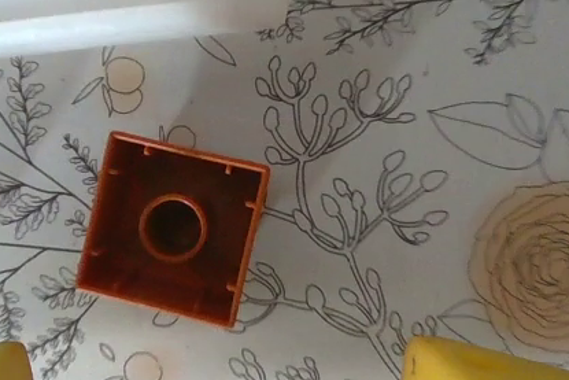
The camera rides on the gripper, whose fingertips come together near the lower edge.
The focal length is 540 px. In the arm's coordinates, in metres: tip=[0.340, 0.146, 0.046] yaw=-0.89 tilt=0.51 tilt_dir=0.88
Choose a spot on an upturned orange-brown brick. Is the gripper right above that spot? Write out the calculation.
Upturned orange-brown brick: at (173, 227)
Going straight down, the gripper lands at: (230, 326)
Error right in the picture ≈ -0.010 m
Error up in the picture ≈ 0.024 m
Picture right, in the arm's axes = (cos(yaw), sin(yaw)) = (cos(-0.89), sin(-0.89)) = (0.629, -0.777)
Picture up, in the arm's axes = (-sin(yaw), cos(yaw)) = (0.777, 0.629)
Move = error right × picture right + error up × picture up = -0.010 × (0.629, -0.777) + 0.024 × (0.777, 0.629) = (0.012, 0.023) m
Goal = tip + move = (0.340, 0.146) + (0.012, 0.023) = (0.352, 0.169) m
Distance to move = √(0.012² + 0.023²) = 0.026 m
Lined up (within 0.02 m)? 0.026 ≥ 0.02, so no
